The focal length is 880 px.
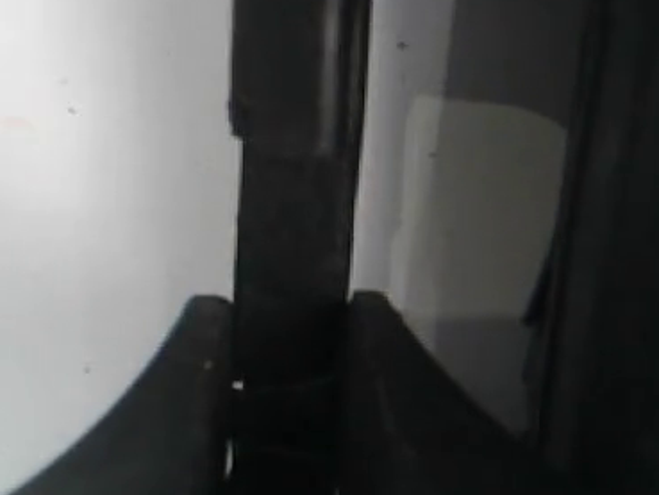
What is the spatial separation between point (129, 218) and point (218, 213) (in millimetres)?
16

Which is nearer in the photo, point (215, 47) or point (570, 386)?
point (570, 386)

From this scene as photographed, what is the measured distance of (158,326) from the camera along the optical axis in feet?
0.504

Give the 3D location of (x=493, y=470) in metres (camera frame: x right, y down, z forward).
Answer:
(0.014, 0.018, 0.077)

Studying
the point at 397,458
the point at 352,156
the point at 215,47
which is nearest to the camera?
the point at 397,458

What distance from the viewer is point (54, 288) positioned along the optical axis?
0.156m

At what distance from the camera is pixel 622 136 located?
9.2 cm

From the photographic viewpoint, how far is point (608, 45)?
0.092 meters

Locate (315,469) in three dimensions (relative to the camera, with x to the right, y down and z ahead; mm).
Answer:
(-2, 26, 107)

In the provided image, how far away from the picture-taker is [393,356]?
0.331 feet

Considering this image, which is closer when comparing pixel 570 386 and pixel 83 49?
pixel 570 386

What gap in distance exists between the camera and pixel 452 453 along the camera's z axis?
0.263 feet

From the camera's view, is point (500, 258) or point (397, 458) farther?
point (500, 258)

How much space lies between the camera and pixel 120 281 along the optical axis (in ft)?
0.499

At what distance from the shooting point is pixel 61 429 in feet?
0.552

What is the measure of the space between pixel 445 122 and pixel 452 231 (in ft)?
0.056

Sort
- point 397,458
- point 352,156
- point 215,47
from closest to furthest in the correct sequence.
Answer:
point 397,458 < point 352,156 < point 215,47

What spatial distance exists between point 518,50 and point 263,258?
0.154ft

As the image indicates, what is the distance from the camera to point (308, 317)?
0.353 ft

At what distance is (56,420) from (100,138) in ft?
0.191

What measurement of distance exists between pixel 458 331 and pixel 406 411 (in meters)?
0.054

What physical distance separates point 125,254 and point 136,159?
18mm

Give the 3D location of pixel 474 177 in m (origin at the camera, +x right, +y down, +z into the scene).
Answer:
(0.021, -0.010, 0.130)
